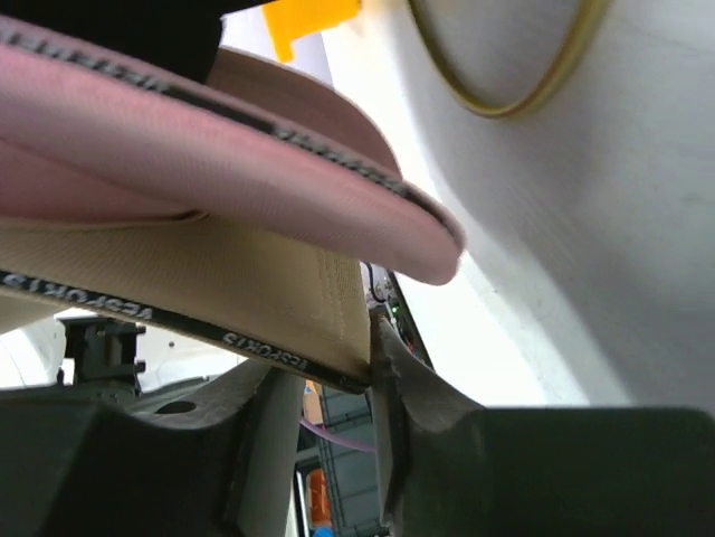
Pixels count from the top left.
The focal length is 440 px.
Input: The spot at [315, 366] — depth? Use centimeters. Answer in a sentence.
Output: It's 9.8 centimeters away.
Input: Find out if the spot at [186, 254] is farther than 20 centimeters from the camera
True or false?
Output: false
Input: The spot at [174, 163] — depth? Use centimeters. Answer in a sentence.
Output: It's 6.1 centimeters away.
Input: What distance separates the spot at [389, 82] from the camera? Use centimeters. Tell me briefly.
Output: 27.3 centimeters or so.
